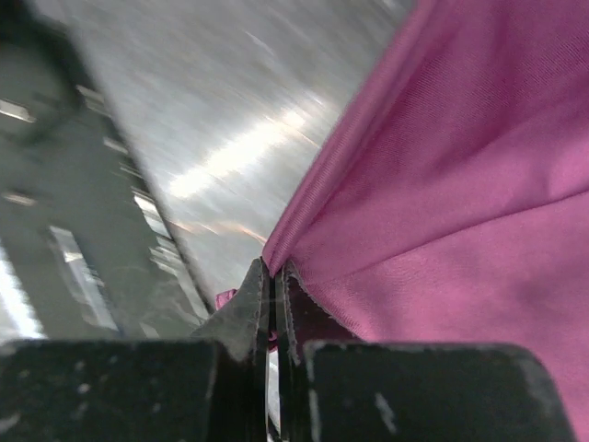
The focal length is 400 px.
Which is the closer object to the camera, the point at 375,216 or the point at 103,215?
the point at 375,216

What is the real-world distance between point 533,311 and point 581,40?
110 millimetres

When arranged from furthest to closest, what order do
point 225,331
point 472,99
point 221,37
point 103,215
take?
point 103,215 → point 221,37 → point 472,99 → point 225,331

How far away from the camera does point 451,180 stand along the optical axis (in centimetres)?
15.5

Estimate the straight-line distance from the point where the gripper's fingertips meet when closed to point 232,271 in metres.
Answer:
0.085

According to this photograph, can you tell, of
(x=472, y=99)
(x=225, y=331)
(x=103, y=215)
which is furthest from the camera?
(x=103, y=215)

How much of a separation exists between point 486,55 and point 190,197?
0.526 ft

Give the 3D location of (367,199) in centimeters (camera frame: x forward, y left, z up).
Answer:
(15.6, -2.8, 0.8)

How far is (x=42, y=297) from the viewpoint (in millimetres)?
251

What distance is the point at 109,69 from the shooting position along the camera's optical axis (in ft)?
0.754

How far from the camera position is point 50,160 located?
239 mm

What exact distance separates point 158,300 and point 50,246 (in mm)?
80

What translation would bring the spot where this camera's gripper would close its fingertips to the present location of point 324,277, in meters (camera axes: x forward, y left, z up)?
(0.022, -0.020, -0.007)

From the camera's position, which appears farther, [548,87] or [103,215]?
[103,215]

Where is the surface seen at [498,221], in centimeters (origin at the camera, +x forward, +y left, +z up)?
(16.4, -8.2, 0.0)

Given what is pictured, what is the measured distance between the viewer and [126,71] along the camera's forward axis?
228mm

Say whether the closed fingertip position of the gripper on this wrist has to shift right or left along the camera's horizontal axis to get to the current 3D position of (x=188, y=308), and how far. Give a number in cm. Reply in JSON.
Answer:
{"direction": "left", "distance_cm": 5.6}

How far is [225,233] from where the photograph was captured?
0.744 feet

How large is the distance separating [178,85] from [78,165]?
8.0cm

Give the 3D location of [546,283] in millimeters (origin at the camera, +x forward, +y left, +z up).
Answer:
(172, -107, -26)

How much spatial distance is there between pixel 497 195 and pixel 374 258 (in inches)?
2.10

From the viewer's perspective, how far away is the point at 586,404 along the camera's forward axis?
0.637 feet

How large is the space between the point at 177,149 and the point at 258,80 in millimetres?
61

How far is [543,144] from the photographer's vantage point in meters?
0.152

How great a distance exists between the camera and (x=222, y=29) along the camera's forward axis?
215 millimetres

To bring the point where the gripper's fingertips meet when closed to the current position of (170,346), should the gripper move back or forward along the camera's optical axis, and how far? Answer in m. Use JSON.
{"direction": "back", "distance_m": 0.116}

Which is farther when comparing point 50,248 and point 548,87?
point 50,248
